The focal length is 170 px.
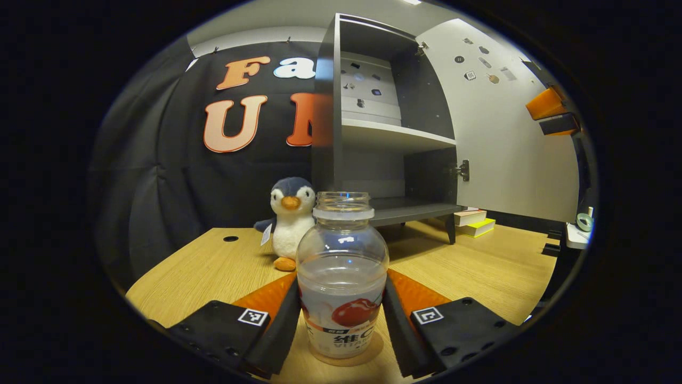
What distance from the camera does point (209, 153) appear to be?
1.903 ft

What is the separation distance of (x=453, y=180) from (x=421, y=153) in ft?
0.551

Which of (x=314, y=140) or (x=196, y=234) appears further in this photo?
(x=196, y=234)

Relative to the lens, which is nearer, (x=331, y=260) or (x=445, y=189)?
(x=331, y=260)

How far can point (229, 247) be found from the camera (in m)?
0.424

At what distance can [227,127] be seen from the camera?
58.1cm

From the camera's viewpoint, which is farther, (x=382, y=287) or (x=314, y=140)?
(x=314, y=140)

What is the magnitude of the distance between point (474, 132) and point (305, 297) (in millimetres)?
487

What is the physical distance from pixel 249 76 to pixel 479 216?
1.253m

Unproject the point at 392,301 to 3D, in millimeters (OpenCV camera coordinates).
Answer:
(34, 77, 83)

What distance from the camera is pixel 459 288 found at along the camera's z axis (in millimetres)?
211

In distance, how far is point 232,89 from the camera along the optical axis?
55.9 cm

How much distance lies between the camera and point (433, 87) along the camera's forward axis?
0.397 metres

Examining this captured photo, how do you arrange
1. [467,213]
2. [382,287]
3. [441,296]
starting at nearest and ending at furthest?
[441,296] < [382,287] < [467,213]

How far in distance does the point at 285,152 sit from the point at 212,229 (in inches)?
19.49

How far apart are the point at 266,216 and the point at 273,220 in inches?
13.07

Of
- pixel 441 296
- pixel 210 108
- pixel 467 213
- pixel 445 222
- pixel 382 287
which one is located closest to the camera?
pixel 441 296

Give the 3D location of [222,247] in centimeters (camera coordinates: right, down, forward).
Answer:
(-36.3, 19.3, 41.3)

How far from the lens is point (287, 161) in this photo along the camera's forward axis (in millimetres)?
653

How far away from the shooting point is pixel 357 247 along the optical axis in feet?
0.315

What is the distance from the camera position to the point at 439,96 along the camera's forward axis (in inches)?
15.31

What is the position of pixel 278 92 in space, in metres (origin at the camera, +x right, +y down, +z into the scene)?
(-0.283, -0.532, 0.624)

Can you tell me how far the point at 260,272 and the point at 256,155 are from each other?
1.689 feet
